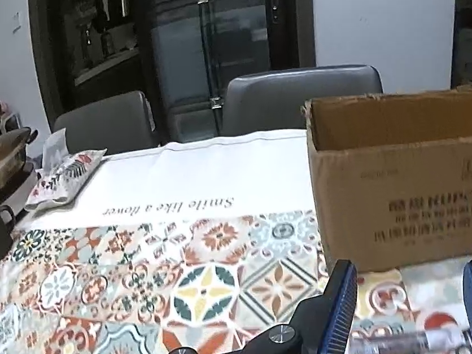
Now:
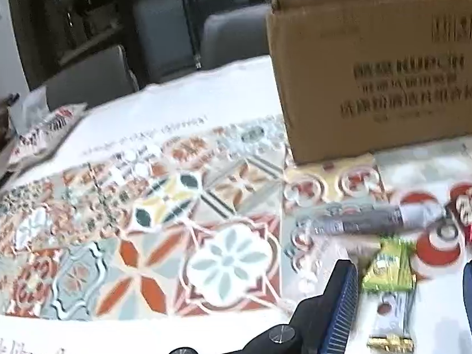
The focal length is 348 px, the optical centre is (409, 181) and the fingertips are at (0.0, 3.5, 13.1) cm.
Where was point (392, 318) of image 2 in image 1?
out of view
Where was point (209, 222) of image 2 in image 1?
[251, 326]
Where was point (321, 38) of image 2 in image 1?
[362, 178]
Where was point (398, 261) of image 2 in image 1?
out of view
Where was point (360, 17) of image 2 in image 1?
[399, 161]
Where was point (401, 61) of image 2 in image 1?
[432, 197]
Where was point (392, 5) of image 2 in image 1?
[429, 150]
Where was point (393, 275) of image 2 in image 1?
out of view
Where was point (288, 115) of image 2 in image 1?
[325, 236]
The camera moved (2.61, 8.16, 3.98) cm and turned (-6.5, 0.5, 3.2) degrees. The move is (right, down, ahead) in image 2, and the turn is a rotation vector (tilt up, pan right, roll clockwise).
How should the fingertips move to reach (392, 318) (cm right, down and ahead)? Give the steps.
Same point in image 1: out of view, so can't triangulate
Depth ≈ 19.6 cm
Right of the camera ≈ -1.0 cm
Down from the camera ≈ 8.2 cm
From the fingertips = (right, down, depth) − fingertips = (-1.0, 8.2, 19.6) − (0.0, 3.5, 13.1) = (-1.0, 4.7, 6.5) cm
Would the fingertips close on that exact spot? no
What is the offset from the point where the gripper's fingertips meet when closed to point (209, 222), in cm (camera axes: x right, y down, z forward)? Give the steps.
Same point in image 1: (251, 326)
Lens distortion: too large to triangulate
Depth ≈ 27.3 cm
Right of the camera ≈ -17.9 cm
Down from the camera ≈ 3.6 cm
From the fingertips = (right, down, depth) − fingertips = (-17.9, 3.6, 27.3) − (0.0, 3.5, 13.1) = (-17.9, 0.1, 14.2) cm
Would the fingertips close on that exact spot? no
